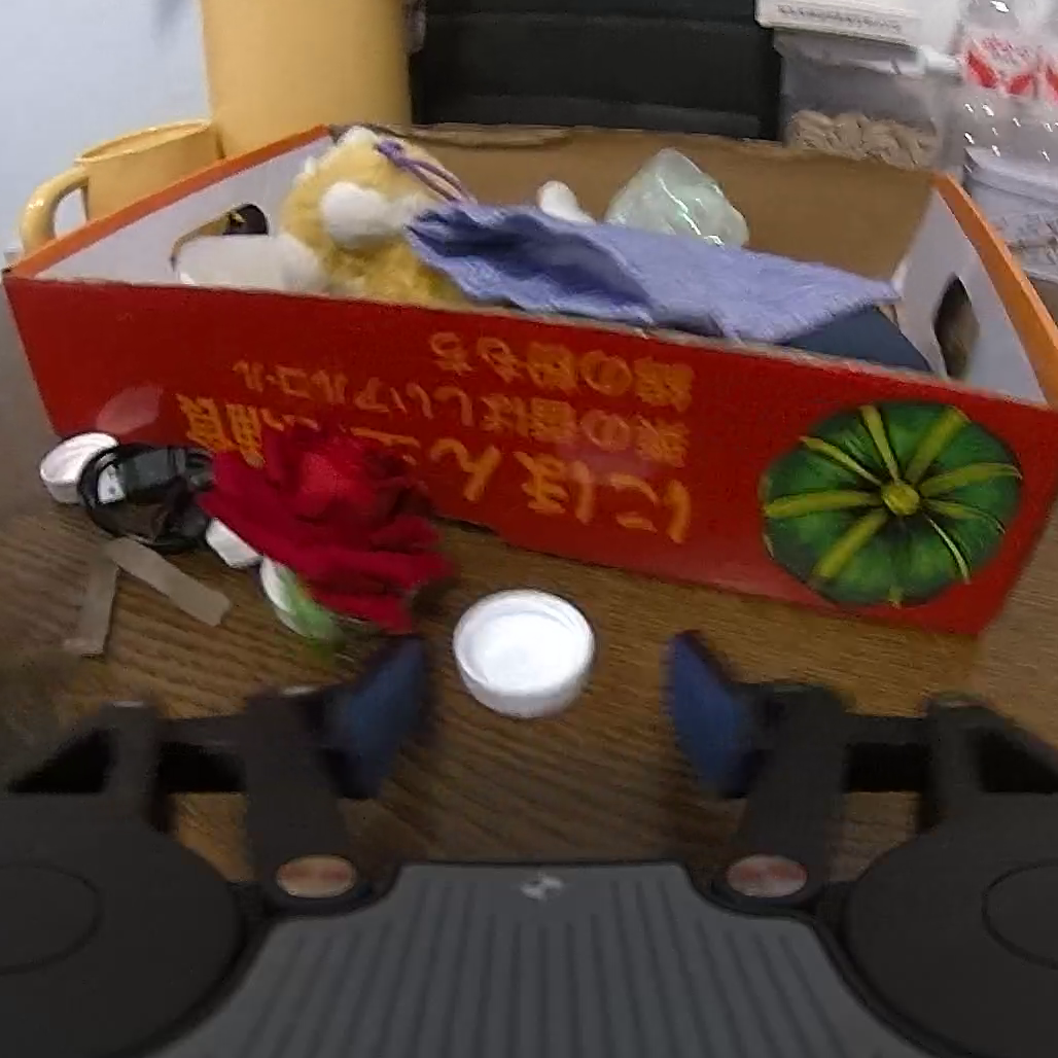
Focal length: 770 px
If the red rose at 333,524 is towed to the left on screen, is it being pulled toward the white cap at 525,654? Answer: no
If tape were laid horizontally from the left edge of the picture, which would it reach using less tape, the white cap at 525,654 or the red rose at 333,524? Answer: the red rose
